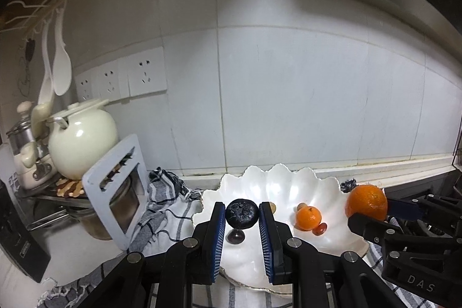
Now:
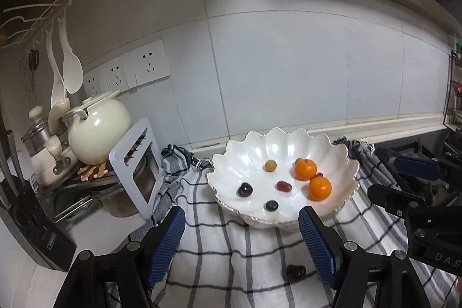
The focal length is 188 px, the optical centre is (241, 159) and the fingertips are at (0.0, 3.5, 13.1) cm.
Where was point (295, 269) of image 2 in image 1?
out of view
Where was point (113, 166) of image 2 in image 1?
[86, 191]
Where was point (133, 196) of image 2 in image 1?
[108, 224]
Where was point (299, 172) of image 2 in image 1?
[301, 221]
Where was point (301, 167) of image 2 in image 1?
[303, 216]
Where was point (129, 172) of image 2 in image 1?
[104, 198]
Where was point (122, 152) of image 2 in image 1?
[100, 174]
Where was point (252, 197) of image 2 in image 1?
[243, 245]
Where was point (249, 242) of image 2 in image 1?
[233, 299]
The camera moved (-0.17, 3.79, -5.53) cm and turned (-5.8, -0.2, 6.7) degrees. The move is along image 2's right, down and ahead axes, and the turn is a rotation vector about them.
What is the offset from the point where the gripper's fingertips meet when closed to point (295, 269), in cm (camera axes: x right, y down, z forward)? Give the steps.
Same point in image 1: out of view, so can't triangulate
Estimated depth ≈ 21.3 cm
Right of the camera ≈ 7.2 cm
Down from the camera ≈ 14.8 cm
Offset = (right, down, depth) - fingertips = (7.2, 14.8, 21.3) - (0.0, 3.5, 13.1) = (7.2, 11.3, 8.2) cm
Between the fingers? no
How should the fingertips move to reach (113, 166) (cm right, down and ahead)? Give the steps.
Same point in image 1: (86, 191)
Lens distortion: too large to triangulate
Estimated depth ≈ 25.3 cm
Right of the camera ≈ -20.7 cm
Down from the camera ≈ 1.2 cm
Offset = (right, down, depth) - fingertips = (-20.7, 1.2, 25.3) - (0.0, 3.5, 13.1) = (-20.7, -2.3, 12.2) cm
Between the fingers? no
